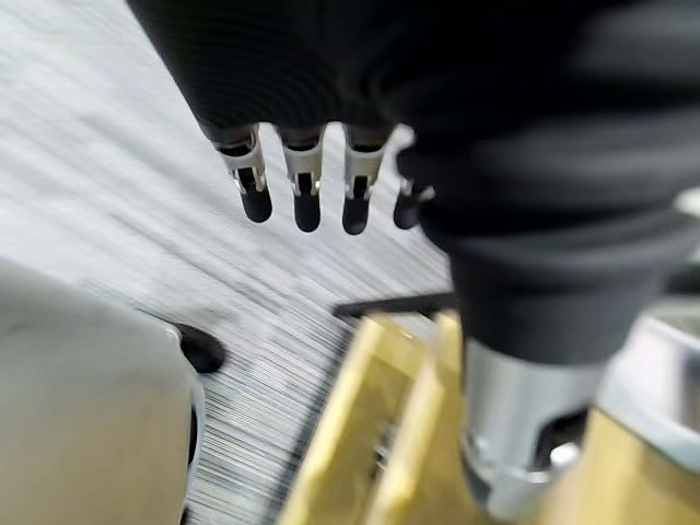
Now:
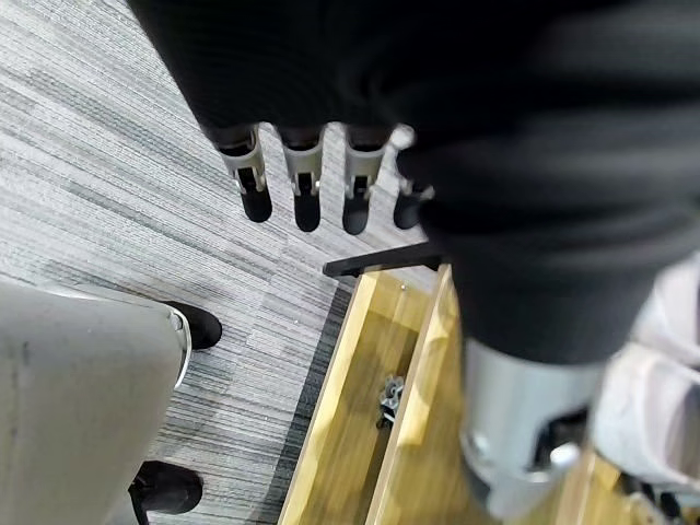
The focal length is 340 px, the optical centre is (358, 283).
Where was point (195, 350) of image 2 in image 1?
[200, 374]
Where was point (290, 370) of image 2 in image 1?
[289, 405]
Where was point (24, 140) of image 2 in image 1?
[83, 171]
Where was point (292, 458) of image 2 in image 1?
[281, 500]
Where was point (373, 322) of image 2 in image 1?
[376, 367]
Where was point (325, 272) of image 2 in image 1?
[334, 314]
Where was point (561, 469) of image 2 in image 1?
on the gripper
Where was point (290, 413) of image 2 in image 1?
[285, 451]
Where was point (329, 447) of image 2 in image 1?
[319, 491]
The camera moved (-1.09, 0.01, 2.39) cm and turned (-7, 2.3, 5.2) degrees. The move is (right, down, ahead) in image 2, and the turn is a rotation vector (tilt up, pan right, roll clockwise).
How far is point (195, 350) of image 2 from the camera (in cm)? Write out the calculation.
Same point in image 1: (200, 374)
Lens distortion: small
Corrected for the turn = (200, 374) rotated by (7, -2.3, -5.2) degrees = (195, 346)
Parallax in y = 346 - 350 = -4 px, too small to triangulate
Estimated depth ≈ 54.6 cm
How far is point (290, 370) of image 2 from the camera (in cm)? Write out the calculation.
Same point in image 1: (289, 405)
Lens distortion: small
Corrected for the turn = (289, 405) rotated by (7, -2.3, -5.2) degrees = (287, 367)
Parallax in x = 287 - 290 = -3 px, too small to triangulate
Estimated depth ≈ 62.1 cm
